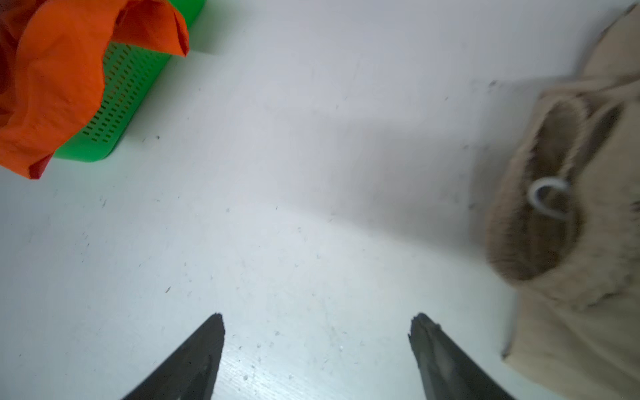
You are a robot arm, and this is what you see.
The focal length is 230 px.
If this photo were printed mirror-reversed across a two-page spread, which page would the orange cloth at 56,35 be on, left or right?
Right
Were the green basket at 132,64 exchanged with an item placed at the very middle of the picture, in which direction, left or right, would the item be carried?
Left
Bucketing x into two bins where bin 0 is the right half, which does the part of the orange cloth at 56,35 fall in, column 0 or column 1?
Column 1
